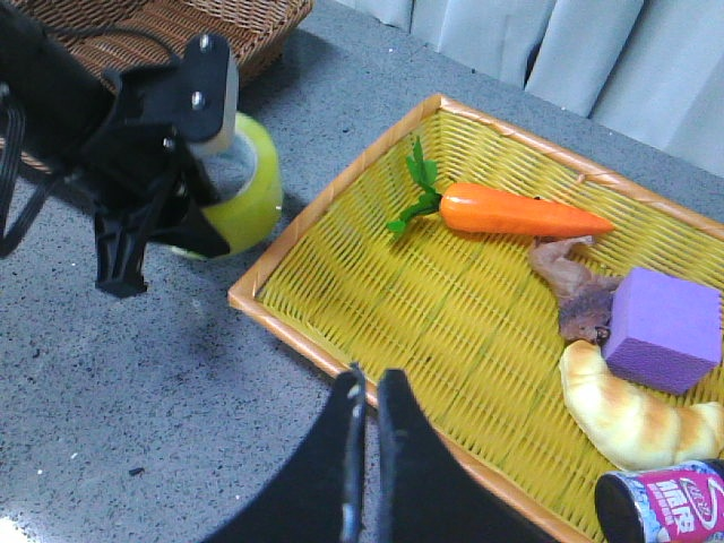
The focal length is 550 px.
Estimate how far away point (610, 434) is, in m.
0.358
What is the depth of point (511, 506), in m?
0.291
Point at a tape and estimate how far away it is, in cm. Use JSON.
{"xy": [247, 192], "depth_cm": 38.7}
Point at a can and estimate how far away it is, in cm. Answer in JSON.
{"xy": [662, 502], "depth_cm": 31.0}
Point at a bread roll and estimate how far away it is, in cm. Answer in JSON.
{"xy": [634, 413], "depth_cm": 35.5}
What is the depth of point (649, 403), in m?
0.360
